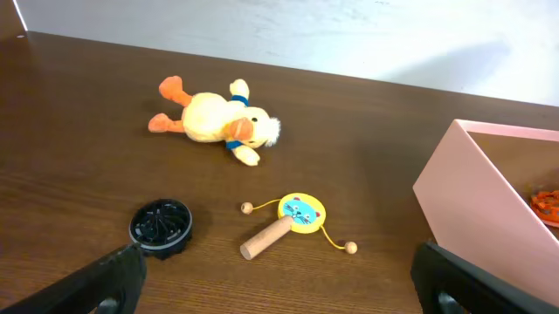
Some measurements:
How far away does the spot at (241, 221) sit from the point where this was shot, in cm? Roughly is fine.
Depth: 28 cm.
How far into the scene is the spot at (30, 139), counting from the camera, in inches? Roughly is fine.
The depth is 13 in.
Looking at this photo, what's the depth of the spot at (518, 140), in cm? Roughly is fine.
28 cm or so.
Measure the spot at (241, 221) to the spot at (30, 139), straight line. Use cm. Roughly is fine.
Straight line: 28 cm.
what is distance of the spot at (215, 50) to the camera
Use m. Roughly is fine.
Somewhere near 0.59 m.
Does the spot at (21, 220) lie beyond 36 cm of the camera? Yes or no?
no
